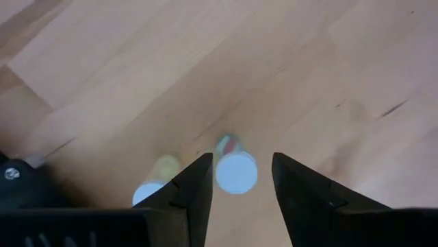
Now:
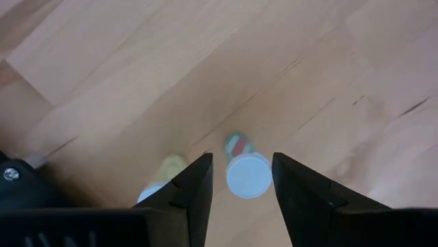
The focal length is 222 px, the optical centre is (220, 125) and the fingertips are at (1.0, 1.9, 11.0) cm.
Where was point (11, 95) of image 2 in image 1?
[12, 99]
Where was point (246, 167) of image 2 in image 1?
[234, 165]
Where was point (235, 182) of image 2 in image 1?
[224, 179]
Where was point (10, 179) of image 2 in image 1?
[11, 178]
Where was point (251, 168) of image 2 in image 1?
[239, 166]
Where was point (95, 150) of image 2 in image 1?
[93, 151]
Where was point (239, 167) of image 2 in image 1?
[228, 165]
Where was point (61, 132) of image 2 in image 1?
[59, 134]
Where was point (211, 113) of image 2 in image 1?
[202, 115]
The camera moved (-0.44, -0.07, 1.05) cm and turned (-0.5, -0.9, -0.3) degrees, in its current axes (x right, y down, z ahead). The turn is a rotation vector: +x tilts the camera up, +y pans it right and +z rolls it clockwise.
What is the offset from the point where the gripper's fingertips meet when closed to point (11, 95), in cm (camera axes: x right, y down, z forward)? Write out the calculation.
In image 1: (12, 99)
Lens distortion: small
Corrected for the turn = (12, 99) rotated by (0.5, 0.9, 0.3) degrees = (18, 96)
Parallax in x = 18 - 11 = 7 px, too small to triangulate
Depth ~ 17.0 cm
Right of the camera ~ -16.2 cm
Down from the camera ~ -2.3 cm
From the fingertips = (right, down, depth) - fingertips = (-16.2, -2.3, 17.0) - (1.0, 1.9, 11.0) = (-17.2, -4.2, 6.0) cm
Between the fingers? no
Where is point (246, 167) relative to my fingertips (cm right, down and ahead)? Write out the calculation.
In image 1: (234, 165)
Lens distortion: small, but the shift is too small to rely on once the turn is undone
Depth ~ 12.6 cm
Right of the camera = (x - centre x) * depth / focal length = (246 - 220) * 12.6 / 222 = 1.5 cm
Down from the camera = (y - centre y) * depth / focal length = (167 - 125) * 12.6 / 222 = 2.4 cm
From the fingertips = (right, down, depth) - fingertips = (1.5, 2.4, 12.6) - (1.0, 1.9, 11.0) = (0.5, 0.5, 1.6) cm
Between the fingers? maybe
